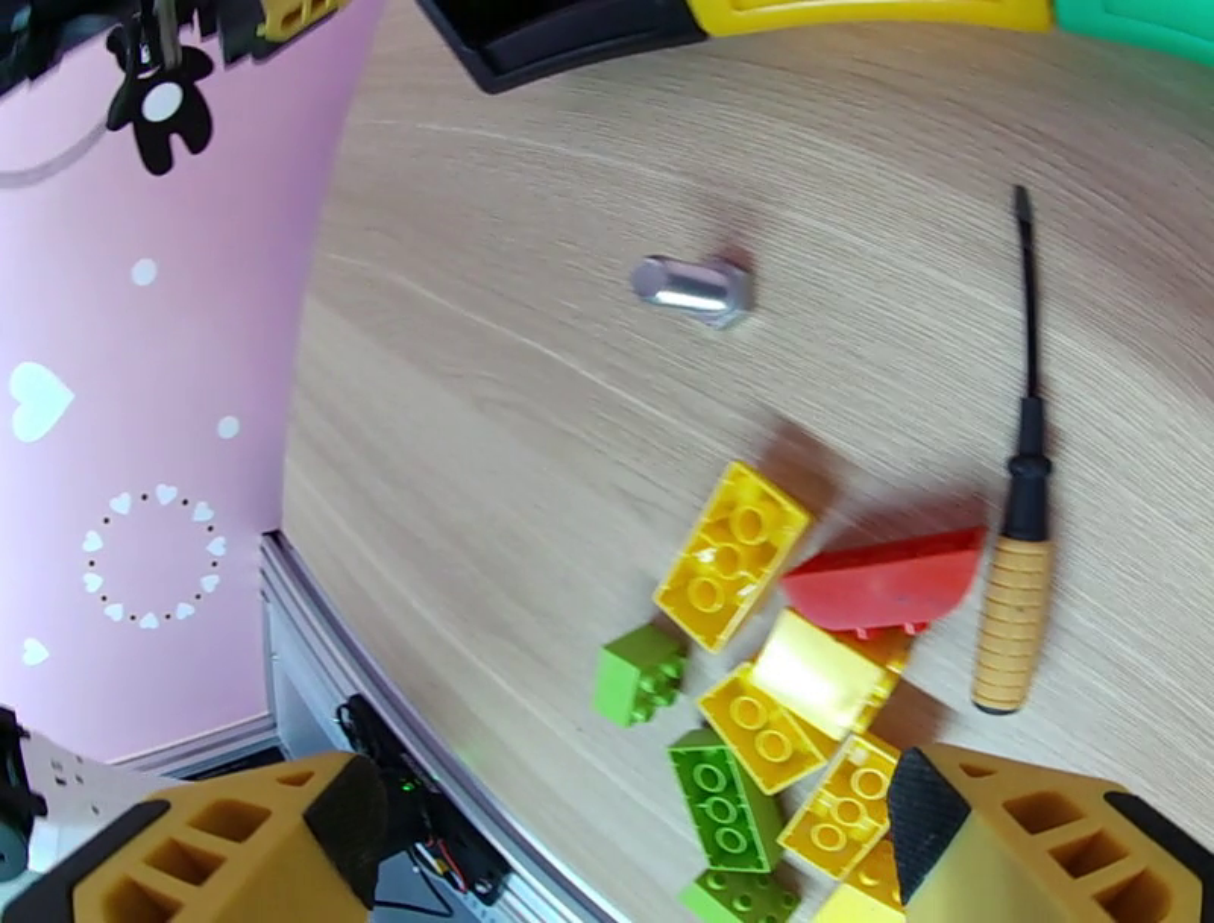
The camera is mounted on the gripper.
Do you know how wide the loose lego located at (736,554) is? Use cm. It's about 3.4 cm across.
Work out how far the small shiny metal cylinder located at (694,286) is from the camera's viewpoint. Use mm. About 196 mm.
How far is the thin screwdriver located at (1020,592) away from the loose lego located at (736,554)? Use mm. 98 mm or so.
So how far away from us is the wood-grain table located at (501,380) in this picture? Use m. The camera is 0.307 m from the wood-grain table located at (501,380).
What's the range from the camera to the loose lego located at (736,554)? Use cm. Close to 21.7 cm.
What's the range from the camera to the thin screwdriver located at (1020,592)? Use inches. Its depth is about 6.1 in.
